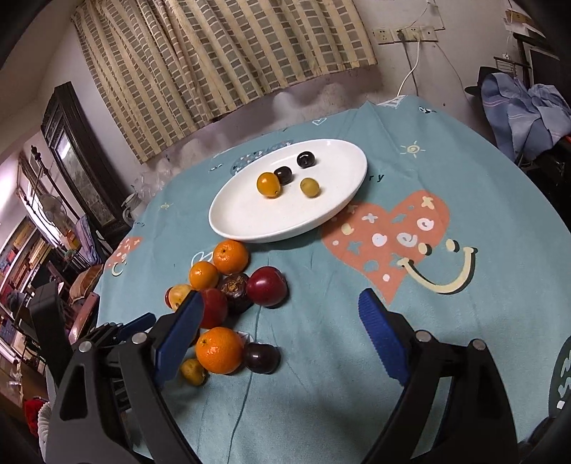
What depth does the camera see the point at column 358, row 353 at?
14.4cm
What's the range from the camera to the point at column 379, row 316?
8.5cm
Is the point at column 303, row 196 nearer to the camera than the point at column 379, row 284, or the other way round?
The point at column 379, row 284
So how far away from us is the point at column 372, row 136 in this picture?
36.7cm
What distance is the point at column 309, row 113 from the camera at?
97.7cm
